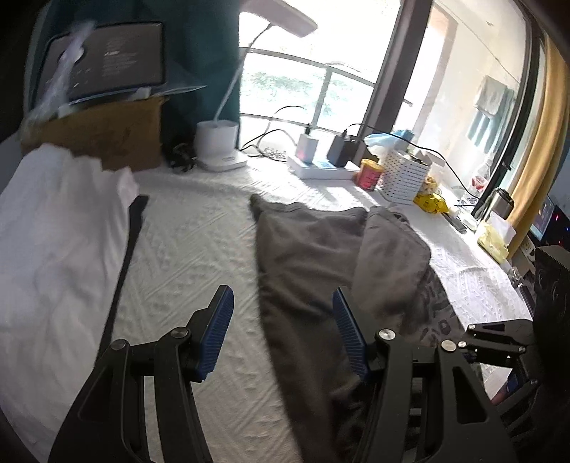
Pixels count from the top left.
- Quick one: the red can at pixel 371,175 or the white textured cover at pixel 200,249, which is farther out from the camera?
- the red can
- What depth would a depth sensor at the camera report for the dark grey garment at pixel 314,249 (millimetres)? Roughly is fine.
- ~262 millimetres
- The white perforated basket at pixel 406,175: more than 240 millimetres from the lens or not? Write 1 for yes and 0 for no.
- 1
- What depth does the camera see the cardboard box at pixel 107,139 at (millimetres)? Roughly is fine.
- ~228 millimetres
